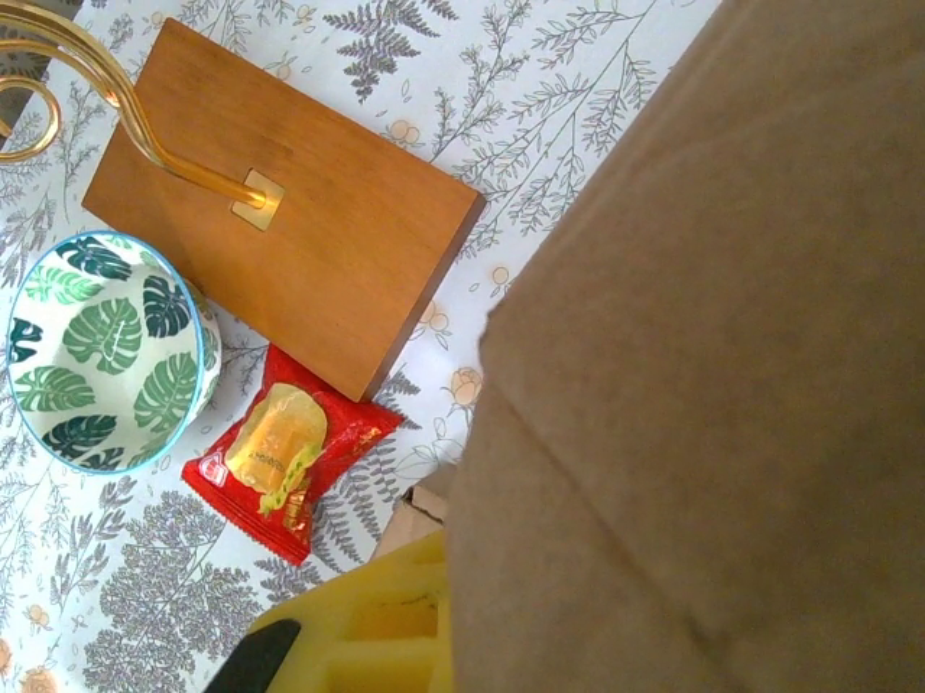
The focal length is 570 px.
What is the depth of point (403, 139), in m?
0.29
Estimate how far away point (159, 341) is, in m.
0.32
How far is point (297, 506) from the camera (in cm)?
28.6
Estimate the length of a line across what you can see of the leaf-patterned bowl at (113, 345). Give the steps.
Actual span: about 10.9 cm
Edge pixels: (30, 430), (179, 276)
Span in pixels = sqrt((179 - 30)^2 + (430 - 276)^2) = 214 px
